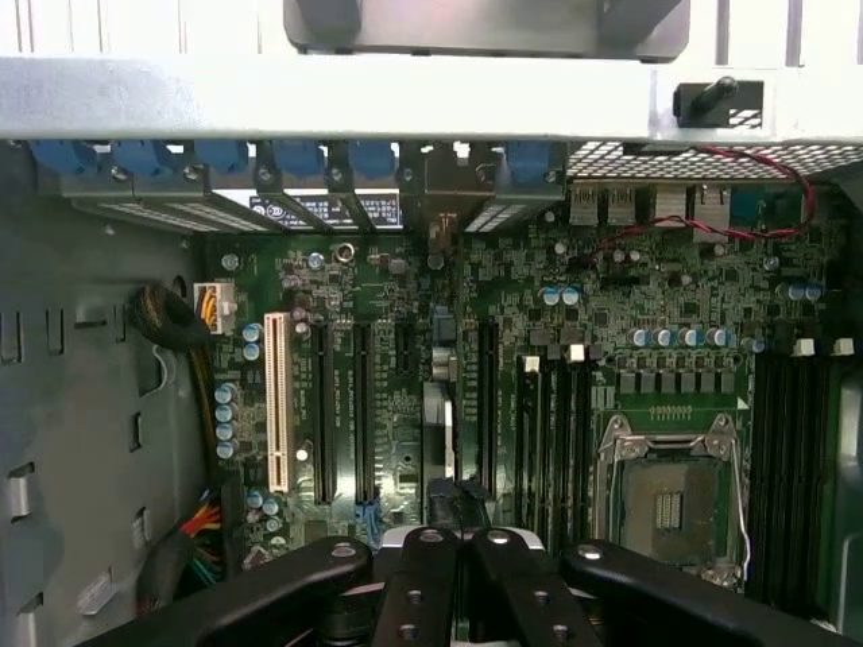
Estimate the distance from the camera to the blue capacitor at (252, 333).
254 mm.
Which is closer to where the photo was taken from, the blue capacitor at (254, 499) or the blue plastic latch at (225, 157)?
The blue plastic latch.
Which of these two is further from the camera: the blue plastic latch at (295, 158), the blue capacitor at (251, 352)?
The blue capacitor.
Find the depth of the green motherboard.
264 mm.
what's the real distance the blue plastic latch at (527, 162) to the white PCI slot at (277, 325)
151 mm.
